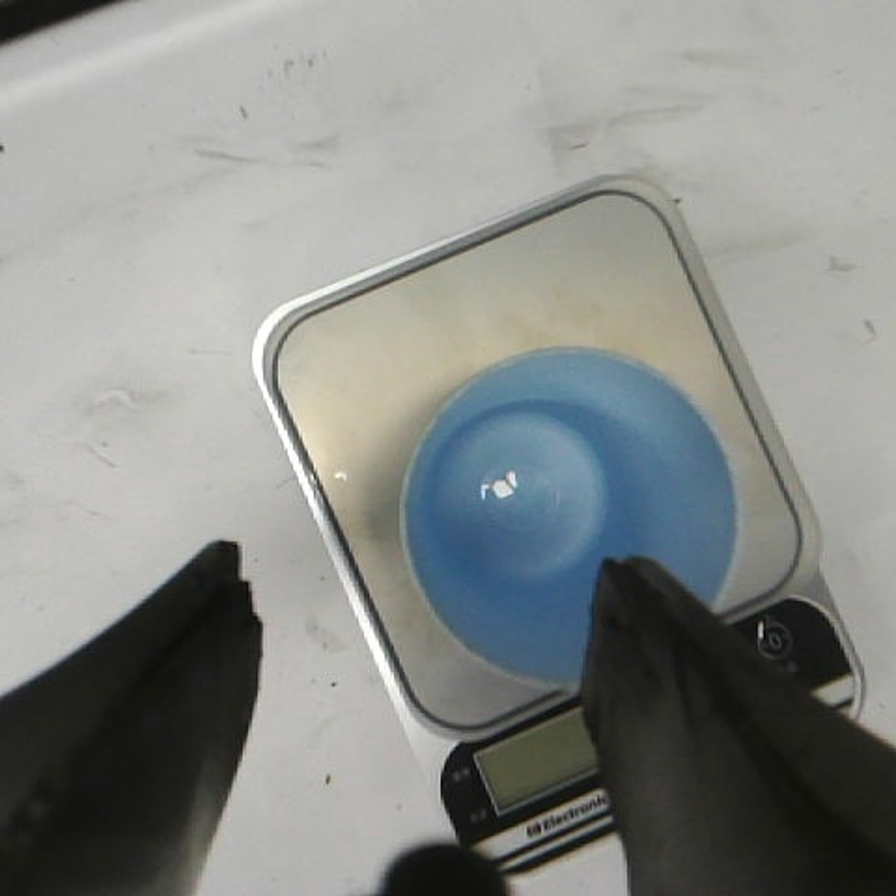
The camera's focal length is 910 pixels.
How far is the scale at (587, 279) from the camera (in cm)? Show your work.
Real span ≈ 14.3 cm
Opposite edges: (353, 610), (774, 429)
Span in the image = √((774 - 353)² + (610 - 429)²) = 458 px
Distance = focal length × real span / span in the image = 910 × 14.3 / 458 = 28.4 cm
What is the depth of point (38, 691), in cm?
8.1
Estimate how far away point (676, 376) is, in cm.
28.9
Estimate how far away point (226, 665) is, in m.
0.105
